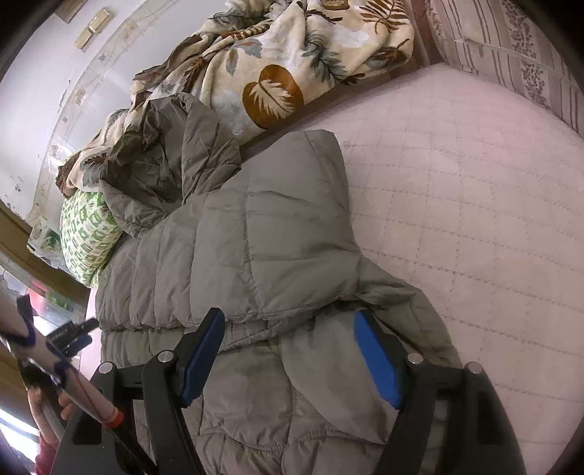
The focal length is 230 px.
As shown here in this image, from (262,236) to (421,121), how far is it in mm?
258

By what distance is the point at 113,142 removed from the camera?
388 millimetres

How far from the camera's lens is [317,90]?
30.4cm

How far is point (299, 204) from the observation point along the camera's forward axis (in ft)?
0.530

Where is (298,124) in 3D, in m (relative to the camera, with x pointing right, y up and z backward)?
(0.018, 0.236, -0.367)

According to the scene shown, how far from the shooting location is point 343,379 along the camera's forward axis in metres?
0.111

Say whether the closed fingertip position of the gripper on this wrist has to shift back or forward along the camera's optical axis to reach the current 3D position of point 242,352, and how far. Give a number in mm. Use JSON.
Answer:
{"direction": "forward", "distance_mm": 35}

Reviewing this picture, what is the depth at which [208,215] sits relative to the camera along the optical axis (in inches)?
7.96

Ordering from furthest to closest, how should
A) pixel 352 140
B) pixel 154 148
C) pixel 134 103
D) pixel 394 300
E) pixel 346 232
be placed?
1. pixel 134 103
2. pixel 154 148
3. pixel 352 140
4. pixel 346 232
5. pixel 394 300

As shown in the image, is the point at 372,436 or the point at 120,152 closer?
the point at 372,436

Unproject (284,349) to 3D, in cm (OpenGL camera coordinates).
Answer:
(-0.3, -6.8, -14.6)

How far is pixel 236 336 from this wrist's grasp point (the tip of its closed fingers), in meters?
0.060

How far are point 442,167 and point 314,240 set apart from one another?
16.3 cm

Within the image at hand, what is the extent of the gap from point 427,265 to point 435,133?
0.575ft

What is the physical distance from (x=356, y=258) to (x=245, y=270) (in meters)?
0.074

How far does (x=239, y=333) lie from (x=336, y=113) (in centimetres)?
36.4

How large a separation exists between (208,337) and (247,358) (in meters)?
0.083

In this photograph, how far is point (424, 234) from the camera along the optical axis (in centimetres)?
15.9

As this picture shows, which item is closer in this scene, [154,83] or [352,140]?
[352,140]

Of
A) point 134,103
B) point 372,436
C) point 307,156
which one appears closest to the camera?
point 372,436

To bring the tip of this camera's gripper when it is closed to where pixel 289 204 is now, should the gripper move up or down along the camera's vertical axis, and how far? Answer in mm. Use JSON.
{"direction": "up", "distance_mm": 71}

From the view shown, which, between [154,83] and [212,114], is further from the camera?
[154,83]

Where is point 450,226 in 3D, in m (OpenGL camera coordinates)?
(0.133, 0.021, -0.149)

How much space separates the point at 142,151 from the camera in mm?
329

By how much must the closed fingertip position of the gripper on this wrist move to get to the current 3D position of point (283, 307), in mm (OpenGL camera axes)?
(-4, 3, -3)

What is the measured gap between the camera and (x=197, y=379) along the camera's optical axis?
6.9 cm

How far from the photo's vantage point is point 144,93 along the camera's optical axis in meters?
0.403
